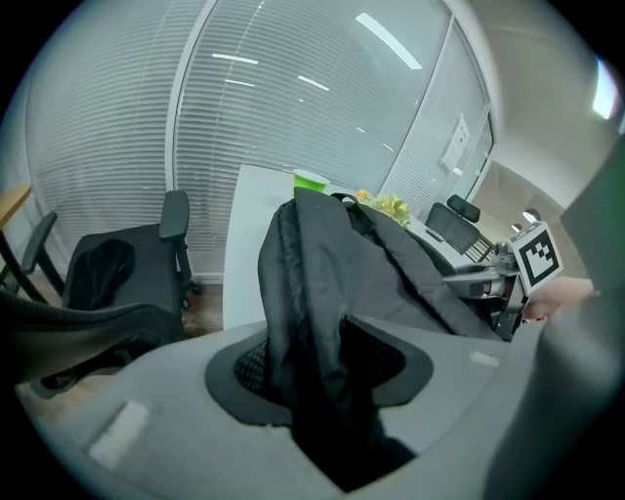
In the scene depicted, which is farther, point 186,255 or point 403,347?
point 186,255

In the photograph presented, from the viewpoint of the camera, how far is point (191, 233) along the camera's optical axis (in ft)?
2.00

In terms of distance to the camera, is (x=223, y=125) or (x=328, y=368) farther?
(x=223, y=125)

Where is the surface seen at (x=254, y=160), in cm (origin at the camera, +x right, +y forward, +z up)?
(-24.4, 52.4, 35.6)

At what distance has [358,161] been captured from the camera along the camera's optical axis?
686 millimetres

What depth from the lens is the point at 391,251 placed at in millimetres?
173

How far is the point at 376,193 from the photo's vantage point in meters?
0.87

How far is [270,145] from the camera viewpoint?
0.51 m

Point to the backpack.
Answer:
(322, 273)

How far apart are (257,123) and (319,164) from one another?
1.052ft

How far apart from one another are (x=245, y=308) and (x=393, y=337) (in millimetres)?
111

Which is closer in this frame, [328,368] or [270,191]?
[328,368]

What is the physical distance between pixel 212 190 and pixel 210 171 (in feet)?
0.28

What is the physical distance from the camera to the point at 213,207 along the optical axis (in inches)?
22.81

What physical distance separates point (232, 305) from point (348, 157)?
775mm

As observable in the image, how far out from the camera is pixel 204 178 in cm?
48.6

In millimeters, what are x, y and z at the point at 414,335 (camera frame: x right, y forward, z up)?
(56, 66, -49)

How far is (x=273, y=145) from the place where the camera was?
0.51m
